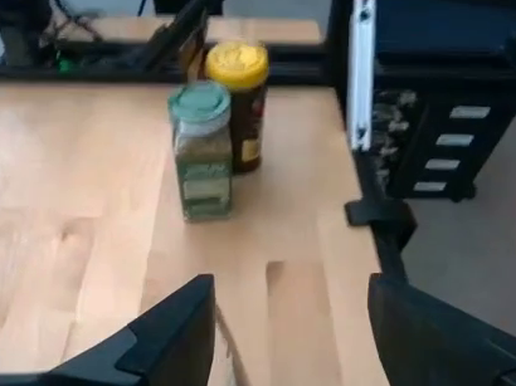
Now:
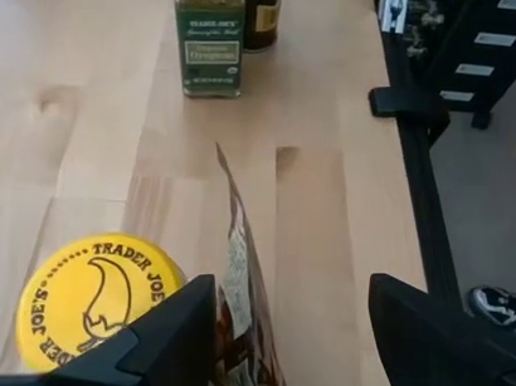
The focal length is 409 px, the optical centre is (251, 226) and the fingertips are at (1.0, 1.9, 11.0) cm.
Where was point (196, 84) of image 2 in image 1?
[194, 212]
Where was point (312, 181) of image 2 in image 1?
[299, 291]
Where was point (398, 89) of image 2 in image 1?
[370, 200]
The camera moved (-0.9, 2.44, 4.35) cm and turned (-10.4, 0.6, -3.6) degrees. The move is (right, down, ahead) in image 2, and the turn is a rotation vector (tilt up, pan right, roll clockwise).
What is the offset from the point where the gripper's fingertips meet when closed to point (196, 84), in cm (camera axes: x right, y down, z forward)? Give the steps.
Match in image 1: (194, 212)
Lens distortion: small
Corrected for the turn = (194, 212) rotated by (10.4, -0.6, 3.6) degrees = (192, 133)
Disparity in y = 133 - 84 = 49 px
Pixels from centre = 133 - 226 = -93 px
Depth = (focal length * move down - pixels from centre * move ahead) / disparity = (409 * 2.44 - (-93) * 4.35) / 49 = (997.96 - (-404.55)) / 49 = 1402.51 / 49 = 28.6 cm
Right of the camera = (x - centre x) * depth / focal length = (196 - 251) * 28.6 / 409 = -3.8 cm
Down from the camera = (y - centre y) * depth / focal length = (84 - 226) * 28.6 / 409 = -9.9 cm
From the fingertips = (right, down, depth) - fingertips = (-3.8, -9.9, 28.6) - (1.0, 1.9, 11.0) = (-4.8, -11.8, 17.6) cm
Between the fingers? no
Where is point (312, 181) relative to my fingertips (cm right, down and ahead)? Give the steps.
Match in image 1: (299, 291)
Lens distortion: small
Corrected for the turn = (299, 291) rotated by (10.4, -0.6, 3.6) degrees = (292, 219)
Disparity in y = 219 - 181 = 38 px
Pixels from centre = 219 - 226 = -7 px
Depth = (focal length * move down - pixels from centre * move ahead) / disparity = (409 * 2.44 - (-7) * 4.35) / 38 = (997.96 - (-30.45)) / 38 = 1028.41 / 38 = 27.1 cm
Right of the camera = (x - centre x) * depth / focal length = (312 - 251) * 27.1 / 409 = 4.0 cm
Down from the camera = (y - centre y) * depth / focal length = (181 - 226) * 27.1 / 409 = -3.0 cm
From the fingertips = (right, down, depth) - fingertips = (4.0, -3.0, 27.1) - (1.0, 1.9, 11.0) = (3.0, -4.9, 16.1) cm
Between the fingers? no
